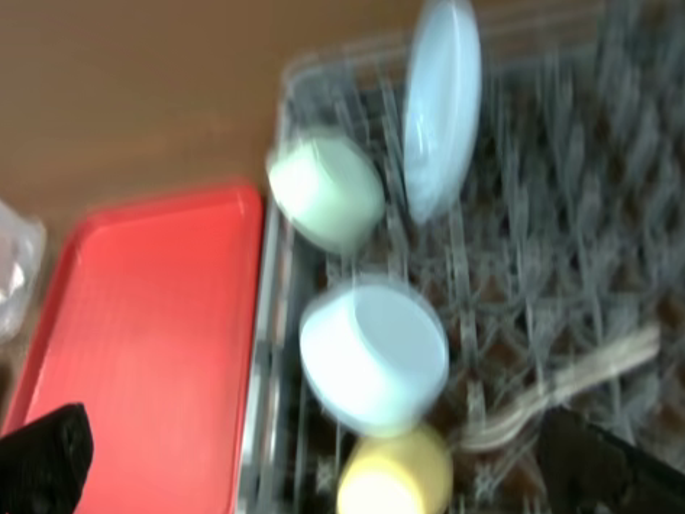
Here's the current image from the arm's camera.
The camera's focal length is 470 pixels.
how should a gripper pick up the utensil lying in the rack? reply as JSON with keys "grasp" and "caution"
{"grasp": "pinch it by the handle", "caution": "lift slowly so it doesn't snag on the wires"}
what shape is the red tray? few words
rectangular with rounded corners
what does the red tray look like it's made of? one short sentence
It looks like it's made of plastic.
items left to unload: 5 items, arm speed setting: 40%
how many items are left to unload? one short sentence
There are 5 items left to unload.
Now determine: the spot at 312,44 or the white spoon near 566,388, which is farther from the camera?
spot at 312,44
